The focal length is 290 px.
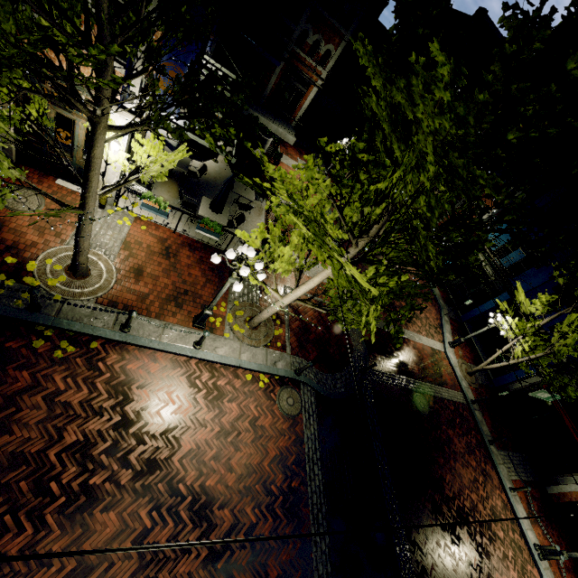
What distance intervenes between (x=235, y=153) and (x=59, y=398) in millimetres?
8667

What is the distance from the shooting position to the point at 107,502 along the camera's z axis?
5914 mm

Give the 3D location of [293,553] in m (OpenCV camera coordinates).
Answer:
(0.12, 6.63, 7.26)

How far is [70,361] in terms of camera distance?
6.90 meters

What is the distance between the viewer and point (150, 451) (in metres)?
6.79

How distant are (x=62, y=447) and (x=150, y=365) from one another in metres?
2.40

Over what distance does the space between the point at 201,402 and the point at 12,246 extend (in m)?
6.40

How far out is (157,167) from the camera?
22.5ft

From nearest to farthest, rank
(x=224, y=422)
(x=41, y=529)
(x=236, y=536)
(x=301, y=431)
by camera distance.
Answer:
(x=41, y=529) → (x=236, y=536) → (x=224, y=422) → (x=301, y=431)

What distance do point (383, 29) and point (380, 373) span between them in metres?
24.3

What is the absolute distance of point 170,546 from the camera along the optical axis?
227 centimetres

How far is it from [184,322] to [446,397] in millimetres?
13790

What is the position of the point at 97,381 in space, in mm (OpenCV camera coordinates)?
(-4628, 2232, 6969)

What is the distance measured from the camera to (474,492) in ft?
40.1

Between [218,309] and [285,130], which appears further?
[285,130]

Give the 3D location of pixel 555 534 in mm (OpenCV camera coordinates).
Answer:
(12553, 11533, 13594)

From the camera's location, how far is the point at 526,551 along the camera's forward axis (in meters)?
12.0

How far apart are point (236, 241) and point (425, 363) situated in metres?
12.0

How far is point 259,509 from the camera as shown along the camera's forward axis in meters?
7.38

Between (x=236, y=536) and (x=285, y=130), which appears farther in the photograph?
(x=285, y=130)

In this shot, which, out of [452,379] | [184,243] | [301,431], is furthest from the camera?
[452,379]

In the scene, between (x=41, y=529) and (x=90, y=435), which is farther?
(x=90, y=435)

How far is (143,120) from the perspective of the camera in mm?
4941
